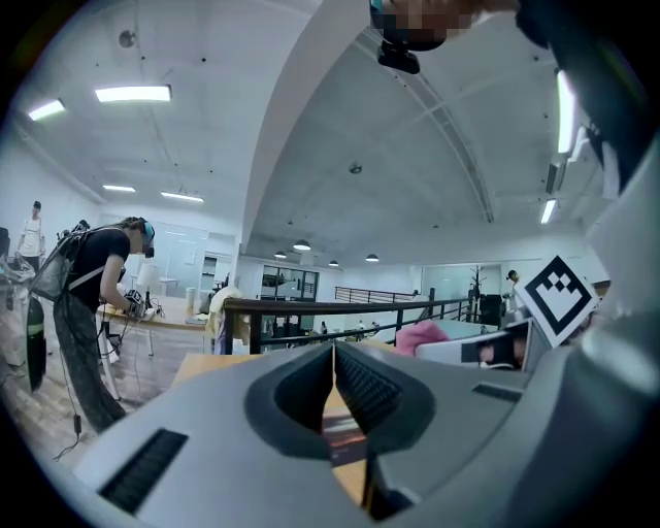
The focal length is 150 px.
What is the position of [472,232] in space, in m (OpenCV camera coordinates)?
(4.399, -0.999, 3.750)

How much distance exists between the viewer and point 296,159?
2.599 meters

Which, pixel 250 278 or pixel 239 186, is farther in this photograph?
pixel 250 278

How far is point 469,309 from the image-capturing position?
10.687ft

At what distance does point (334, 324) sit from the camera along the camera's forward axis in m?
6.416

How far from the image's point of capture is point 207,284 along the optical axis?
408.4 centimetres

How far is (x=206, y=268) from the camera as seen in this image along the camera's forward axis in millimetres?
4075

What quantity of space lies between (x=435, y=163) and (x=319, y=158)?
7.110 ft

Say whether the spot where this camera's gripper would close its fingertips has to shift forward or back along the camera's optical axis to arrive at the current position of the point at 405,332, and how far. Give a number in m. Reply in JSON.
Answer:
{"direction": "forward", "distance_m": 0.065}

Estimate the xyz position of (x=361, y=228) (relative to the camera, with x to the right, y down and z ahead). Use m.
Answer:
(1.114, -1.289, 5.346)

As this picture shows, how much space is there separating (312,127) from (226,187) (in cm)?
315.0

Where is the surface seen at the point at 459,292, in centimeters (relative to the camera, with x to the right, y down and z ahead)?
(409.7, 87.1, 405.8)

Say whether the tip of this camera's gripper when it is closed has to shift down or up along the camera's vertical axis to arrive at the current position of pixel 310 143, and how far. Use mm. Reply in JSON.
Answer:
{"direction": "up", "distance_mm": 2117}

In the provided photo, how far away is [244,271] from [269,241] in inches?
57.52

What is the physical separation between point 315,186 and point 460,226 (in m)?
4.512

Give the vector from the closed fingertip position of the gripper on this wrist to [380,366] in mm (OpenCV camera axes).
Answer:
(18, -1, -41)

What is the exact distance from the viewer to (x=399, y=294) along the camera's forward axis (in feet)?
17.220

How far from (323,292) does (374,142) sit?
196.71 inches

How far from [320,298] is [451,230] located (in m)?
5.127

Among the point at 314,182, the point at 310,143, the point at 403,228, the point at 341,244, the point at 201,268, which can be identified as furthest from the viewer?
the point at 341,244

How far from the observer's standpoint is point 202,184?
335.0 cm

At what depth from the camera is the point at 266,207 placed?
169.14 inches

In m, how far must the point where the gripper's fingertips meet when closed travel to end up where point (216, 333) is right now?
0.937

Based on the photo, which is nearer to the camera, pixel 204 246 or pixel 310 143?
pixel 310 143

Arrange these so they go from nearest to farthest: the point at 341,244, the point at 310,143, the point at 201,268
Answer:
the point at 310,143 → the point at 201,268 → the point at 341,244

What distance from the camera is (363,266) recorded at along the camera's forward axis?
582.7cm

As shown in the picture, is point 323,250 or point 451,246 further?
point 323,250
